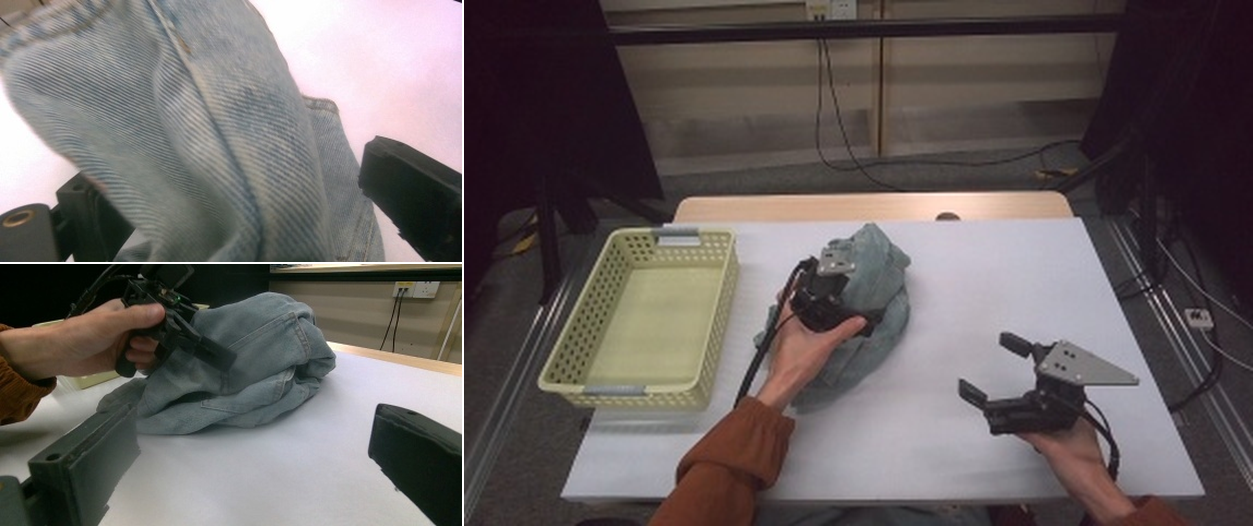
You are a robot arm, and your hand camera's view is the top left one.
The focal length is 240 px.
Out of the spot at (52, 128) and the spot at (354, 216), which one is the farther away?

the spot at (354, 216)

How much distance separates the camera from the denim at (207, 142) in centimetres? No need to be exact.

6 cm from the camera.

From the camera's point of view, which is nearer: the spot at (131, 151) or the spot at (285, 26)?

The spot at (131, 151) sits closer.

how far is the spot at (354, 216) from the denim at (207, 142) in real life
Measure in centimetres. No need to be exact.

Looks like 10 cm.

How far apart, point to point, are the spot at (285, 26) and the spot at (52, 128) in centimetres? No need to be exact.

That's roughly 27 cm.

How far back from the lens is the spot at (371, 125) in centimetres? No need to be exact.

About 20 cm.

How far away does the spot at (412, 156) sit from the point where this was shot in centimetres? No need to be exact.

Roughly 7 cm.

Quick one: depth of the spot at (84, 203) in centimetres? No need to be exact.

Depth: 6 cm.

